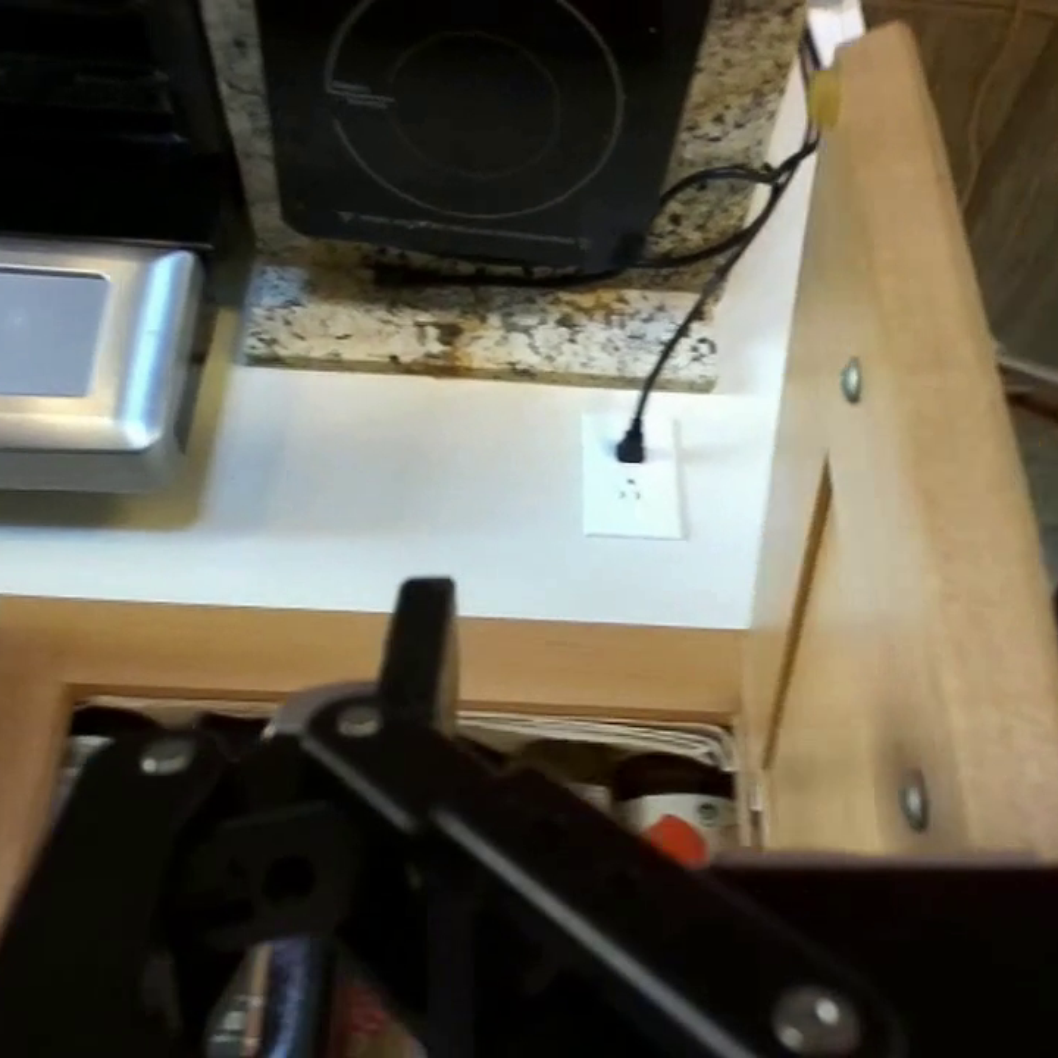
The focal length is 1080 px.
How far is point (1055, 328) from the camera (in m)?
2.52
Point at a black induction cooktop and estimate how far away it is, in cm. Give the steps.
Location: (476, 115)
Edge pixels: (275, 134), (675, 134)
Apparent size = 675 - 275 = 400 px
Physical size ≈ 28.9 cm
Depth = focal length · physical size / apparent size = 1080 · 28.9 / 400 = 78.0 cm
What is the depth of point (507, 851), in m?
0.09
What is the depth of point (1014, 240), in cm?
227.0
